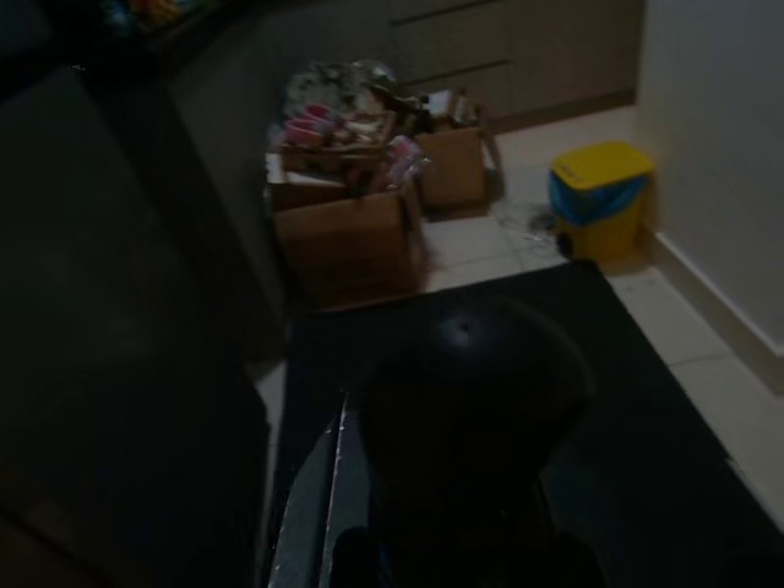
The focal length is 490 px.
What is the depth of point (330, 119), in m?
1.304
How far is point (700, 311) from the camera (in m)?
1.099
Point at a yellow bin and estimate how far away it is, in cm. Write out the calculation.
Pixel: (599, 197)
Endpoints: (550, 203), (655, 203)
Span in the image = 655 - 550 = 105 px
Actual span ≈ 25.0 cm
Depth = focal length · actual span / span in the image = 490 · 25.0 / 105 = 116.7 cm
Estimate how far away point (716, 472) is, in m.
0.846
